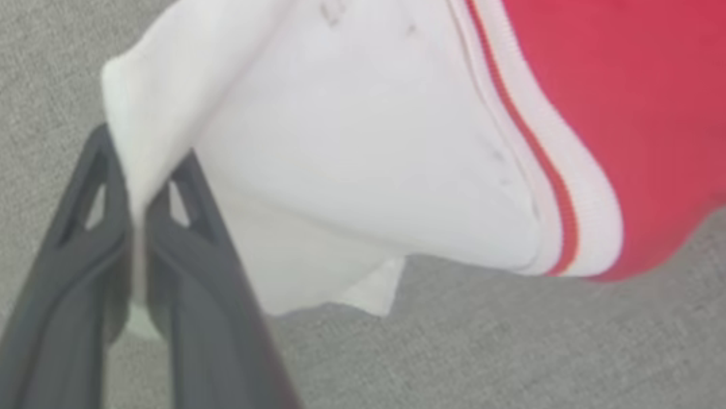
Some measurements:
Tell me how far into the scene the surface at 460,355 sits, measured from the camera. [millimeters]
Approximately 246 millimeters

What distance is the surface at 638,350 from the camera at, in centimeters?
Approximately 25.8 centimeters

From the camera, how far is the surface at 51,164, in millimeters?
Approximately 223 millimeters

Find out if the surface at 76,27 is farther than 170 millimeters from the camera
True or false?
True

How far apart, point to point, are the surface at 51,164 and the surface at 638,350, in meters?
Approximately 0.209 meters

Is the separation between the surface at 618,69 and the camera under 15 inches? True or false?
True

